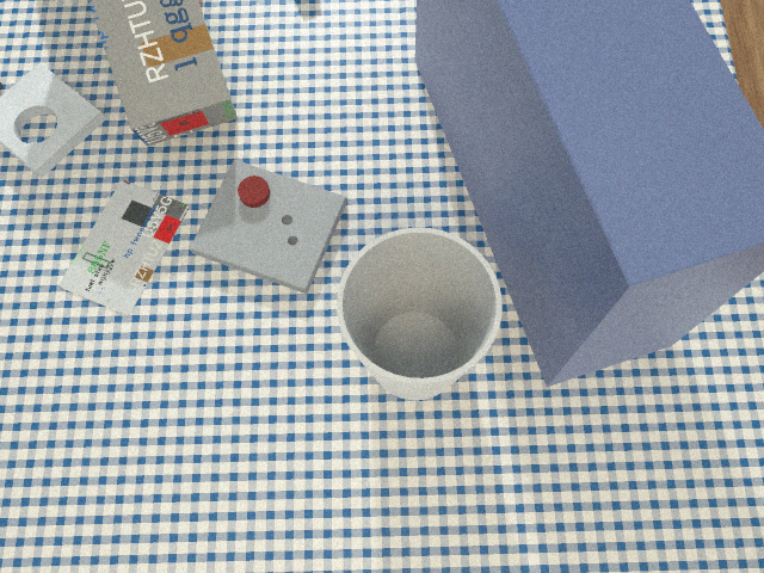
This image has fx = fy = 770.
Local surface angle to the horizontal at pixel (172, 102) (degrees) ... 19 degrees
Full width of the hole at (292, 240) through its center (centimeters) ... 0.7 cm
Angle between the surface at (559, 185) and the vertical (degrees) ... 0 degrees
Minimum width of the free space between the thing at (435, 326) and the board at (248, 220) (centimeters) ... 5.0 cm
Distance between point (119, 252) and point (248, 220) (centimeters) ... 9.0 cm
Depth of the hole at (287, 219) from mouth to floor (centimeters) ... 0.6 cm
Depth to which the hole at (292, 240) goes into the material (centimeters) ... 0.7 cm
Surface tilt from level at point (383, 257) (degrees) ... 82 degrees
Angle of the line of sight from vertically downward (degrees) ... 20 degrees
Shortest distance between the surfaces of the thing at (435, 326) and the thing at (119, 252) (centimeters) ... 15.1 cm
